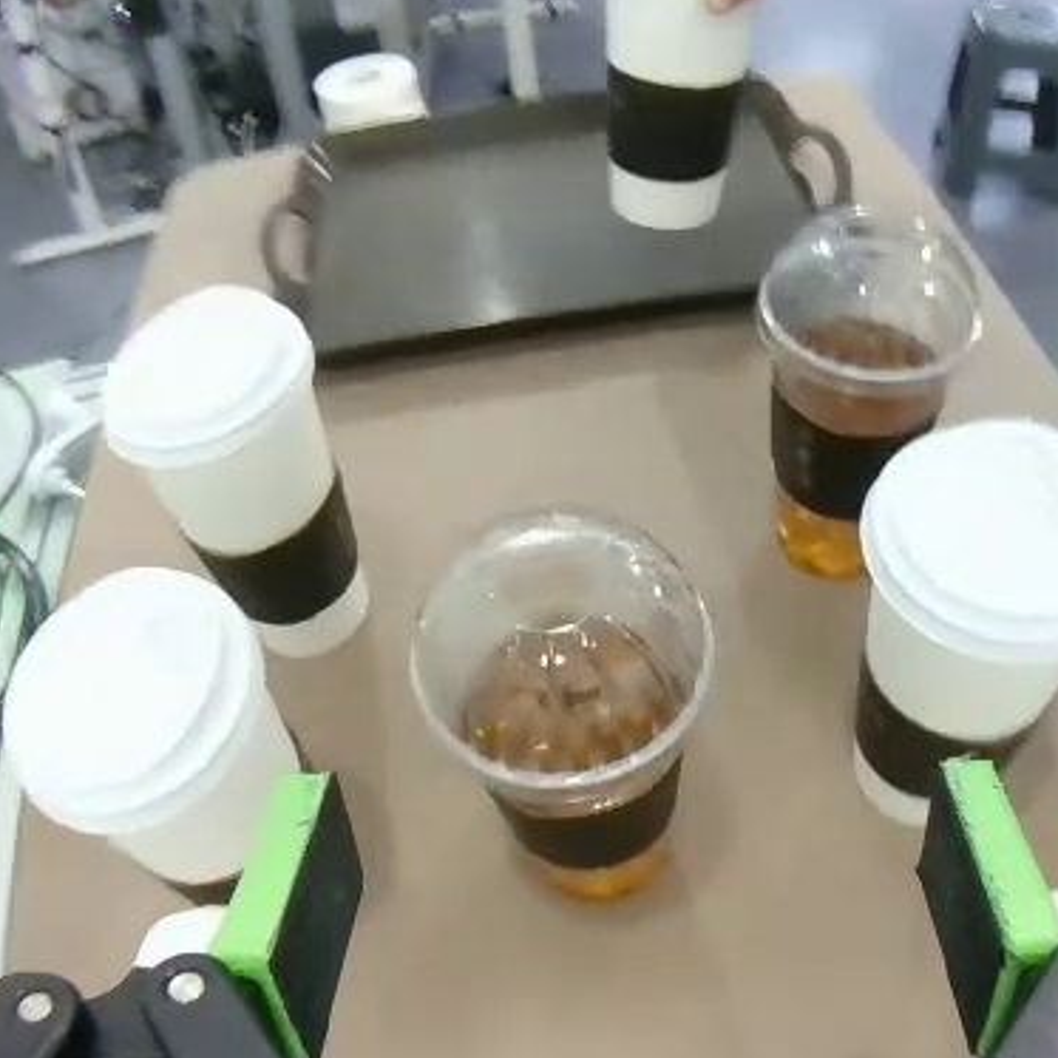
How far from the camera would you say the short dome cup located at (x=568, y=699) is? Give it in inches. 11.1 inches
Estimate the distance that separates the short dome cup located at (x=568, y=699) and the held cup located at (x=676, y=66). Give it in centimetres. 34.2 centimetres
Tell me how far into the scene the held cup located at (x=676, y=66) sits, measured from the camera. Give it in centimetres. 48.5 centimetres
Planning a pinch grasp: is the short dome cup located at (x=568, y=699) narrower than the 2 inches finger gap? no
